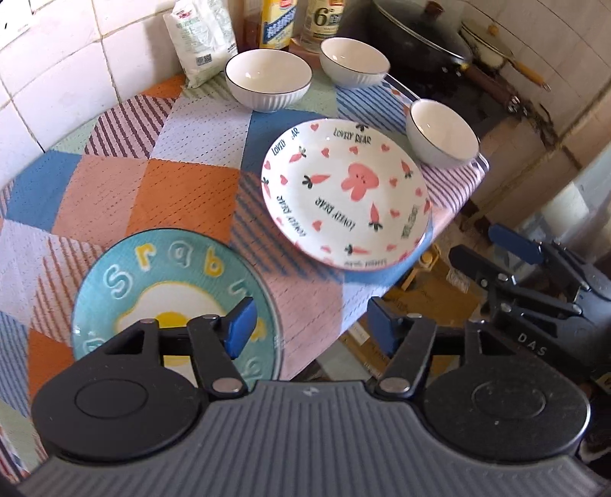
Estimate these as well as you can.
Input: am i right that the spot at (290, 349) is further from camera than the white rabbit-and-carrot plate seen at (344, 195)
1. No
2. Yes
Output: 1
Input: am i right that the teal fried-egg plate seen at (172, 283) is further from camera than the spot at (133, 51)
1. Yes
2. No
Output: 2
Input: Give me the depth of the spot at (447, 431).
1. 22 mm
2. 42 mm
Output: 2
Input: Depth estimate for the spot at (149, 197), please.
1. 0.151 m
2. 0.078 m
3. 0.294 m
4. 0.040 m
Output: 3
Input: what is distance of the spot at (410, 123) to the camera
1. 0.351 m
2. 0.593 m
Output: 1
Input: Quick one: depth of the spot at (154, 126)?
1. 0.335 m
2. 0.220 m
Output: 1
